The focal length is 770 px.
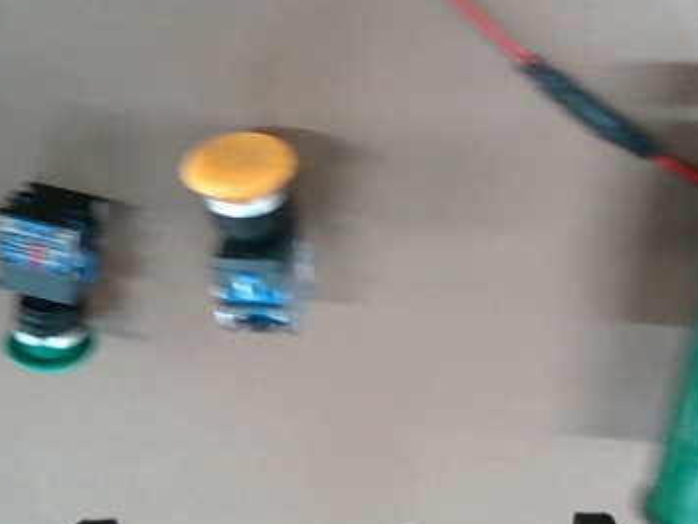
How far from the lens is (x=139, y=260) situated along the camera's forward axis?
1.157ft

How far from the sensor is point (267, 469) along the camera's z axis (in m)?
0.416

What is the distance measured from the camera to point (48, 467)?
1.452 ft

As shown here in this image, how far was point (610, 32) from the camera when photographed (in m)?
0.261

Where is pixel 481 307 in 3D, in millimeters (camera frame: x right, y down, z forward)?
(59, 20, 336)

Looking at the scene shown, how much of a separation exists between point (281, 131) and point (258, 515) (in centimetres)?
23.7

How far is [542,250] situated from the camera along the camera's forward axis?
1.032 feet

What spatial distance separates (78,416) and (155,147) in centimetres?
17.3

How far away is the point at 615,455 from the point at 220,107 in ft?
0.821

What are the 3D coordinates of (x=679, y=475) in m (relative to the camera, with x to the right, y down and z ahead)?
(0.125, 0.081, 0.282)

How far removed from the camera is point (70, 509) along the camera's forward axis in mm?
462

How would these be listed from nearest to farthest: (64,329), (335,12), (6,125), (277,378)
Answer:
(335,12)
(6,125)
(64,329)
(277,378)

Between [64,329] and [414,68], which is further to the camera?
[64,329]

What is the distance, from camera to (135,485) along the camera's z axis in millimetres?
440

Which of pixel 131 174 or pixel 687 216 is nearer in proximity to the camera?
pixel 687 216

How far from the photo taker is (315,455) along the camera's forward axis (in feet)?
1.328

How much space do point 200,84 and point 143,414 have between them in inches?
7.47

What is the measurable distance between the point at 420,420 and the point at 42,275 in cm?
18.5

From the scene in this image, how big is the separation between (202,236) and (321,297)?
5.9 cm

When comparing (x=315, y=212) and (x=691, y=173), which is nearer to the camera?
(x=691, y=173)

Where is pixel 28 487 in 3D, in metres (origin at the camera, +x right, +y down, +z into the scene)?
(-0.184, 0.130, 0.455)

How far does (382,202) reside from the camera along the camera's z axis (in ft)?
1.035

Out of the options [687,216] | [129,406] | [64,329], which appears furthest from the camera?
[129,406]
